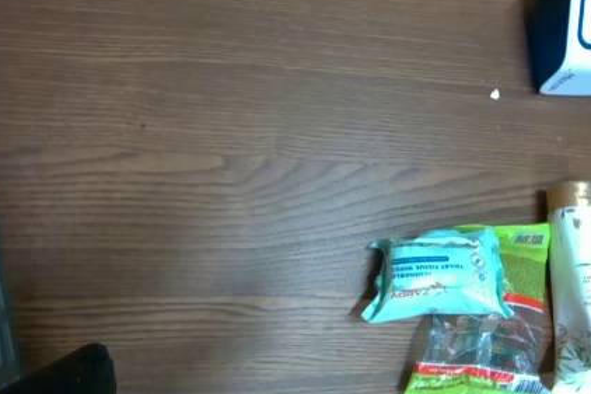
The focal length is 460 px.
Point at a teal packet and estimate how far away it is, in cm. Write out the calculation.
Pixel: (439, 278)
Edge pixels: (377, 277), (502, 271)
Size in the image = √((502 - 377)² + (277 - 271)²) = 125 px
Physical size ≈ 10.9 cm
Distance = focal length · physical size / size in the image = 460 · 10.9 / 125 = 40.1 cm
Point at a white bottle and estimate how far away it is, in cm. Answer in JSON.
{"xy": [576, 218], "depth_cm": 43.4}
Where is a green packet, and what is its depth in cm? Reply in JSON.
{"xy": [486, 349], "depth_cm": 40.9}
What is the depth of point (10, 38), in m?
0.381
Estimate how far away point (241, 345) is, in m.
0.389
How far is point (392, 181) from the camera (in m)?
0.443
